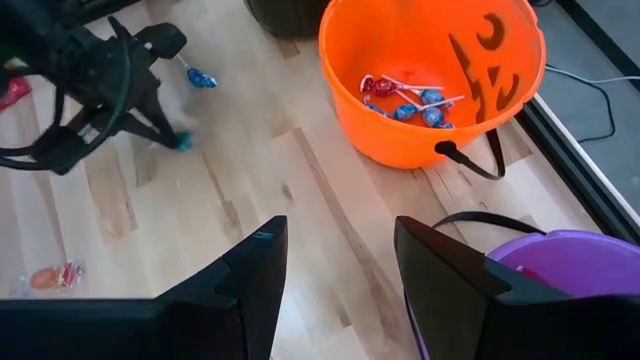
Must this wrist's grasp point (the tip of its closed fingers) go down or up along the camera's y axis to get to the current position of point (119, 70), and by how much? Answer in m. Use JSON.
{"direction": "up", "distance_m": 0.110}

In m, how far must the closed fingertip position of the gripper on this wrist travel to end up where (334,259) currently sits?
0.245

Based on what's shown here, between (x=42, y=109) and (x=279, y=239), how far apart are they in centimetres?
50.8

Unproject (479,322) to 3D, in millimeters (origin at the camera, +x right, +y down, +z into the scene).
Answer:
(32, 29, 64)

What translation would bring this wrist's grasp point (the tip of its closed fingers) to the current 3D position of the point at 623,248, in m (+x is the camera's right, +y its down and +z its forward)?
(0.182, 0.026, 0.094)

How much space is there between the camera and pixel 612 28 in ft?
4.435

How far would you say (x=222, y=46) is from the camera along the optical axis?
0.440 metres

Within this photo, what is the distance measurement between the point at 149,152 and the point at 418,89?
335 millimetres

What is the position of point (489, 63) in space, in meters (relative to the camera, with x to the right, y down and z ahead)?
(0.169, -0.113, 0.319)

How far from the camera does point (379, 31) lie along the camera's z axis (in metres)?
0.347

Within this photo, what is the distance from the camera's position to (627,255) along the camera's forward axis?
205 mm

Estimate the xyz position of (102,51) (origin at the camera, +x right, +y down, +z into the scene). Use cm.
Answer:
(-18.8, -10.9, 28.0)

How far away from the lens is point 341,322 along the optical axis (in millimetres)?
325

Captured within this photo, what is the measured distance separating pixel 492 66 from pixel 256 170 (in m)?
0.270

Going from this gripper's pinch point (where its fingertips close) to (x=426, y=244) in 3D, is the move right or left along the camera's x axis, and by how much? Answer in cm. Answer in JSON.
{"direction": "right", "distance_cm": 1.7}

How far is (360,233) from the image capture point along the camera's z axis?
0.350m

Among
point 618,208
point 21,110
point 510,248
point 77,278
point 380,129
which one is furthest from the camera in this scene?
point 21,110

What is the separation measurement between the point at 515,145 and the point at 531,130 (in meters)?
0.025

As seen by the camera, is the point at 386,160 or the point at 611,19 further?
the point at 611,19

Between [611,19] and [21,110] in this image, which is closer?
[21,110]

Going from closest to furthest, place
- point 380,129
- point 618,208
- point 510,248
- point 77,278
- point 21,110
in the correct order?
point 510,248, point 380,129, point 618,208, point 77,278, point 21,110

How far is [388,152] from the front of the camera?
30.4 centimetres

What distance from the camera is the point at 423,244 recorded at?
0.280 ft

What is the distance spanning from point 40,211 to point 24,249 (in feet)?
0.148

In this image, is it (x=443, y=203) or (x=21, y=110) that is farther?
(x=21, y=110)

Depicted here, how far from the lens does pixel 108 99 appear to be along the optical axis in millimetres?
291

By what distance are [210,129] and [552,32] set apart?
1586 millimetres
